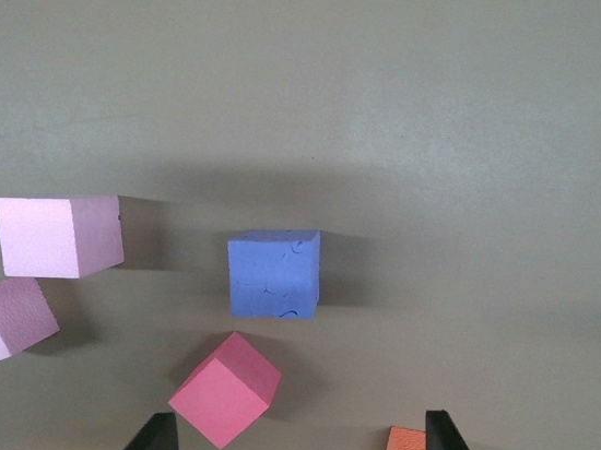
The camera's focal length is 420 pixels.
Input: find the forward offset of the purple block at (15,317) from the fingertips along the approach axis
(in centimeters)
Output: 19.0 centimeters
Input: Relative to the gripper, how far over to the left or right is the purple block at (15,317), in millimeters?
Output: Left 251 millimeters
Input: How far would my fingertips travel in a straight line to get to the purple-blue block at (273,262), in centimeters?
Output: 16.1 centimeters
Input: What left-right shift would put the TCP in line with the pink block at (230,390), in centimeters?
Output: Left 6.7 centimeters
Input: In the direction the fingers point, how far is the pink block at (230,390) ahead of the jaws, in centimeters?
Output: 16.5 centimeters
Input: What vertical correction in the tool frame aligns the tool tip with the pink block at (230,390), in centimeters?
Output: Down 6.0 centimeters
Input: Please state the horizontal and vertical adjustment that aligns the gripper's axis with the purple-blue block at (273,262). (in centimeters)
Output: Left 2.9 centimeters; up 4.3 centimeters
